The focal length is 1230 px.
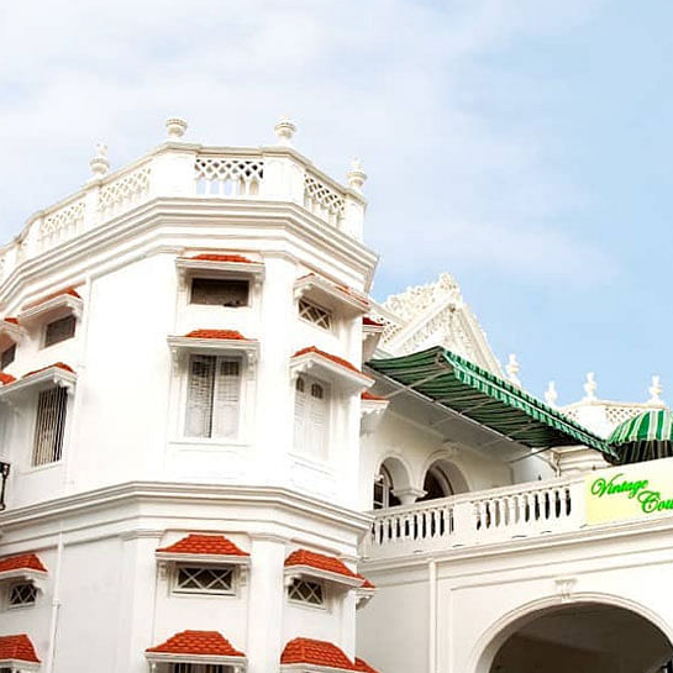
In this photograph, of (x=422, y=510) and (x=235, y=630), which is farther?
(x=422, y=510)

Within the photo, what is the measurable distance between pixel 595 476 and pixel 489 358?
8.93 m

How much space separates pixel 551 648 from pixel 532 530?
5968mm

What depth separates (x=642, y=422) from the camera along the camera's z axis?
24047mm

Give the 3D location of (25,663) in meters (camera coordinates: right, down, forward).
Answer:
(-4.32, 4.54, 16.88)

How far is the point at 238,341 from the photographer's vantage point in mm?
17028

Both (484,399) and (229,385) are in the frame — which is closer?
(229,385)

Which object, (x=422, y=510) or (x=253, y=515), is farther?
(x=422, y=510)

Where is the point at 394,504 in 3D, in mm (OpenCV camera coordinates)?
(1116, 3257, 23999)

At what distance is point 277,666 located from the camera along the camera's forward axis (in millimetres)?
16156

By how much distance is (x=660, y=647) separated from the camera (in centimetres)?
2262

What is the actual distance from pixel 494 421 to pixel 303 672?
375 inches

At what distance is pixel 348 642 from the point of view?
1762 centimetres

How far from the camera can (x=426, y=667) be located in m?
19.6

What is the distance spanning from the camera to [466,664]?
1928cm

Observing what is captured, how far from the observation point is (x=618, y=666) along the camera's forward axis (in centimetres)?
2318

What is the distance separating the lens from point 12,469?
1905 cm

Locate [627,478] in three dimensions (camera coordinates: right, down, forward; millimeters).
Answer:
(4216, 2061, 18171)

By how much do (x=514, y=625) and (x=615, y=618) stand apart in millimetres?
3077

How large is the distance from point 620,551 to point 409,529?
13.3 ft

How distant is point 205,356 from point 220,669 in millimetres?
4392
